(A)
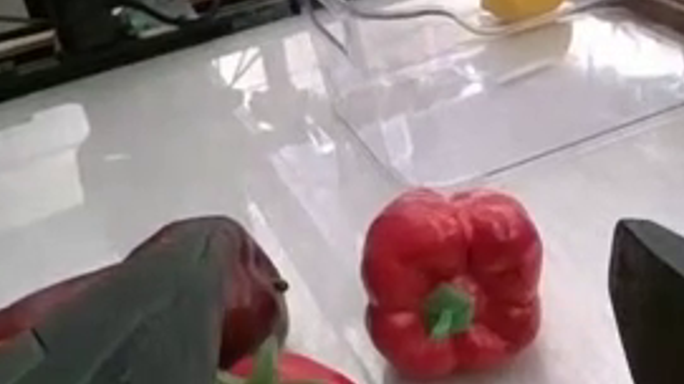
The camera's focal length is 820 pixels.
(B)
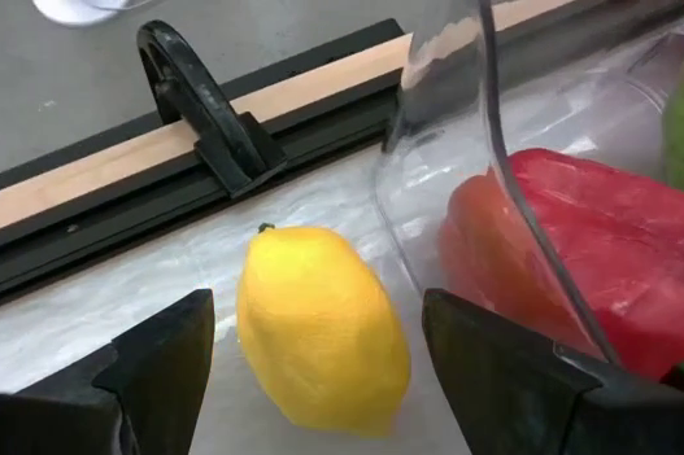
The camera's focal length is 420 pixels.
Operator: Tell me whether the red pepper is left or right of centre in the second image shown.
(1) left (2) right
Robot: (2) right
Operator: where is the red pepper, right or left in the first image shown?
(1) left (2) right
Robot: (2) right
